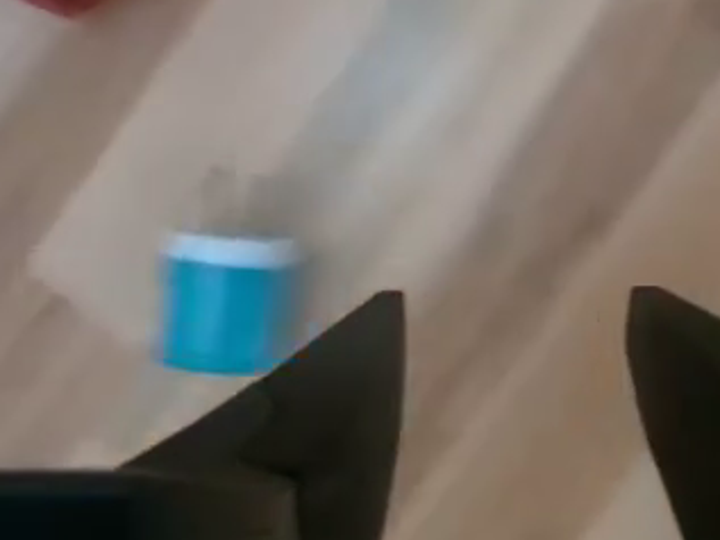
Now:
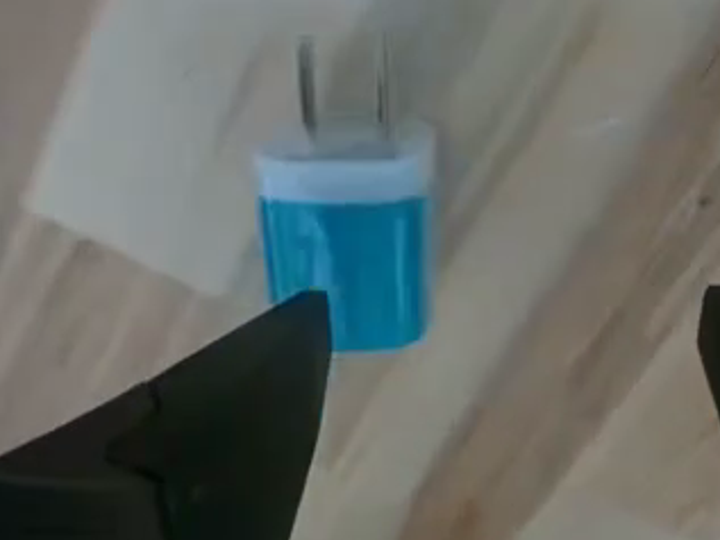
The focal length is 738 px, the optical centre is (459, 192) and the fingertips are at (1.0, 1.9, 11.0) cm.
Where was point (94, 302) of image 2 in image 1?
[45, 344]
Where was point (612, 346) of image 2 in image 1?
[452, 396]
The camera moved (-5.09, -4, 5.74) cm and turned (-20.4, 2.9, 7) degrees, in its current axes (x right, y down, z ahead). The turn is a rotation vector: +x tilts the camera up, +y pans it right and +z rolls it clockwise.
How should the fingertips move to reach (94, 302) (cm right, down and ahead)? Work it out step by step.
Match in image 1: (45, 344)
Lens distortion: small
Without the rotation = (45, 344) rotated by (20.4, -2.9, -7) degrees = (10, 132)
Shift in y = 132 − 302 = -170 px
Pixels from centre = 132 − 192 = -60 px
Depth = (focal length × move down − pixels from centre × move ahead) ÷ shift = (738 × (-4) − (-60) × 5.74) ÷ (-170) = (-2952 − (-344.4)) ÷ (-170) = -2607.6 ÷ (-170) = 15.3 cm
Right of the camera = (x − centre x) × depth ÷ focal length = (94 − 459) × 15.3 ÷ 738 = -7.6 cm
Down from the camera = (y − centre y) × depth ÷ focal length = (302 − 192) × 15.3 ÷ 738 = 2.3 cm
From the fingertips = (right, down, depth) − fingertips = (-7.6, 2.3, 15.3) − (1.0, 1.9, 11.0) = (-8.6, 0.4, 4.3) cm
Between the fingers? no
